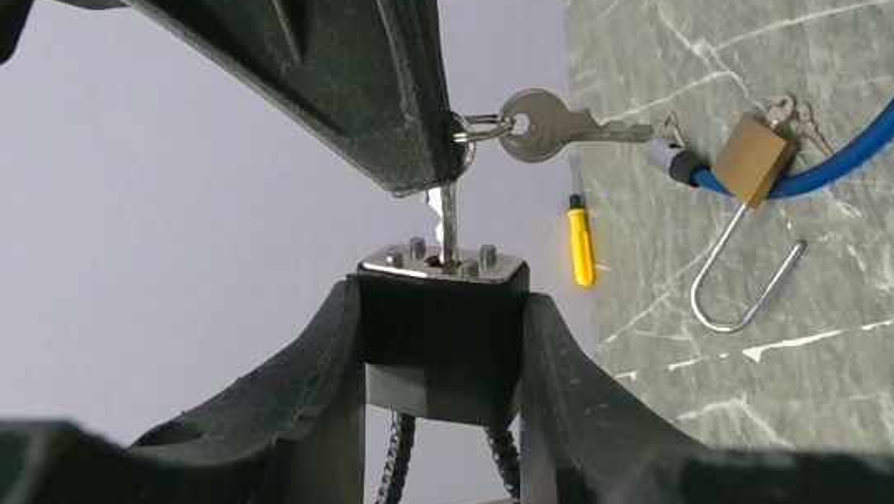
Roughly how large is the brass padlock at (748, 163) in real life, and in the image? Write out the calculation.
Real size ≈ 4.6 cm
Endpoints: (730, 191), (772, 128)
Size in pixels = √((772 − 730)² + (191 − 128)²) = 76 px
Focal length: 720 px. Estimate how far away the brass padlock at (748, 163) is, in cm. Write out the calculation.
Depth = focal length × real size ÷ size in pixels = 720 × 4.6 ÷ 76 = 43.6 cm
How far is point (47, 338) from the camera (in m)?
0.64
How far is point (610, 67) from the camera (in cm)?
72.1
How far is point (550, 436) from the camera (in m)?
0.08
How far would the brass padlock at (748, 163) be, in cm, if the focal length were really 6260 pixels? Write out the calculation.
Depth = focal length × real size ÷ size in pixels = 6260 × 4.6 ÷ 76 = 378.9 cm
